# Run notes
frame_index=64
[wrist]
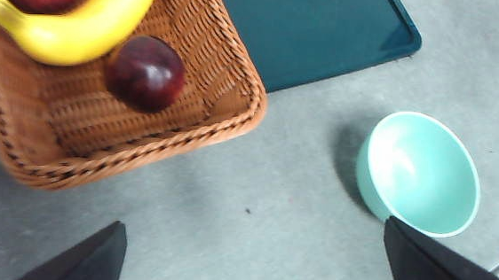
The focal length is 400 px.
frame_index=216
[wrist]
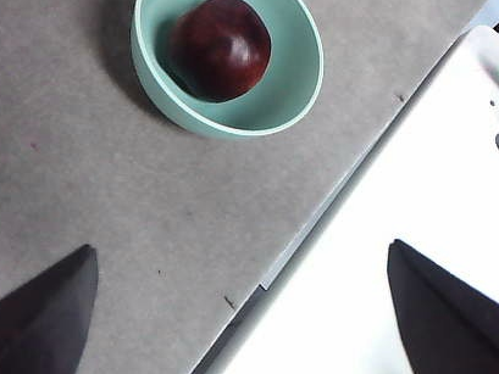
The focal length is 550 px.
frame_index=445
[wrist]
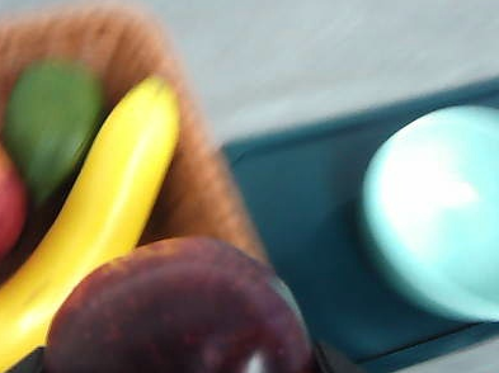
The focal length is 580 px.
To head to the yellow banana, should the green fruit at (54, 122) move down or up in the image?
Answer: down
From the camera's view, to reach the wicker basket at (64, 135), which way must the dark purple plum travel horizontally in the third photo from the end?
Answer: left
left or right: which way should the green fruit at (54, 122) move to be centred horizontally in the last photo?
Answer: right
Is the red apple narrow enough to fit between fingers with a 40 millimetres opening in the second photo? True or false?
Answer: False.
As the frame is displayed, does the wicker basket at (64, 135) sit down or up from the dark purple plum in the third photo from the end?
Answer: down
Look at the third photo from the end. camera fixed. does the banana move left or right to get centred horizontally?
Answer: right
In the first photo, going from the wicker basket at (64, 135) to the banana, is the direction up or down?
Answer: up
